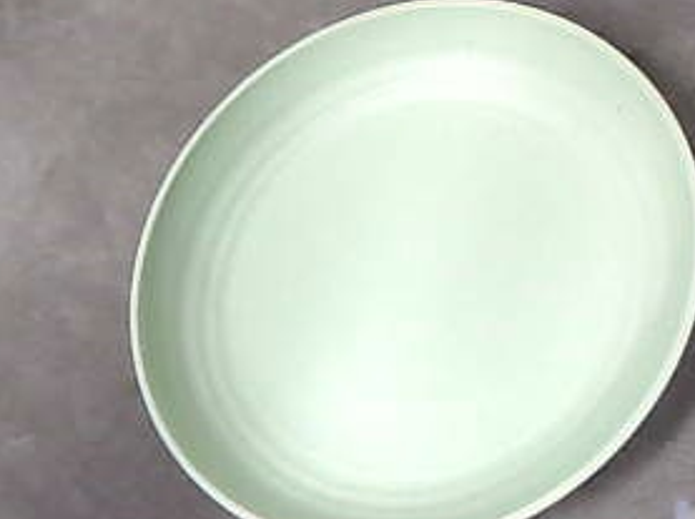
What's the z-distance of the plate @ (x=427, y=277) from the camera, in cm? 39.6 cm
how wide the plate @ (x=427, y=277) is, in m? 0.200 m
